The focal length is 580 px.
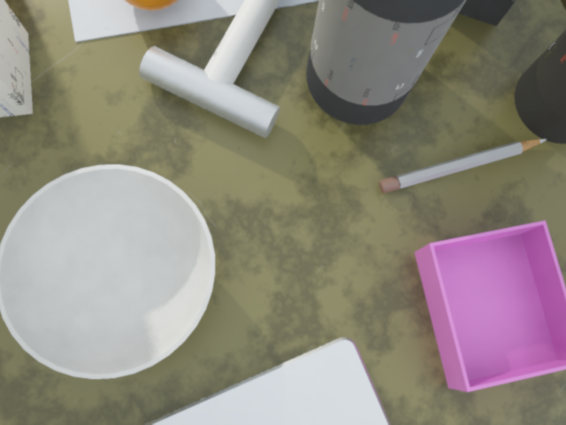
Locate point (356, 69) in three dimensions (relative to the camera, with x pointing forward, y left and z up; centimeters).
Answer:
(39.2, -5.0, 9.6)

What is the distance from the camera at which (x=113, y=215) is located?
0.441 meters

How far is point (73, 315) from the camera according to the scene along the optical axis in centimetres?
42.5

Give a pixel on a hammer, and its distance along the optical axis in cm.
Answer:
(220, 73), 45.4 cm

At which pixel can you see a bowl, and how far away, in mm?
(104,271), 439 mm

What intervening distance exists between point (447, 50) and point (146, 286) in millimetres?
318

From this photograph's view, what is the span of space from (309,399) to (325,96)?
8.99 inches

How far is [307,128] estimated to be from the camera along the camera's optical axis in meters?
0.476

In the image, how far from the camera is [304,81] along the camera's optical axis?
486 millimetres

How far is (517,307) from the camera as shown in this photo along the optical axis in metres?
0.449

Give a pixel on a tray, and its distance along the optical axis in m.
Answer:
(499, 307), 0.448 m

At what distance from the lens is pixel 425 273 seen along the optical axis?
1.440ft

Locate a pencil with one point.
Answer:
(455,166)

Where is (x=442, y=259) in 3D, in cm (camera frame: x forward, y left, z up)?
(45.4, -12.5, -3.7)

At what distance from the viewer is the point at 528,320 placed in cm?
44.7

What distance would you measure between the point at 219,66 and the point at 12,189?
18.5 centimetres

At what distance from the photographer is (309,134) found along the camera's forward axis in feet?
1.560

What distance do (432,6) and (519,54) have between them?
0.227 m
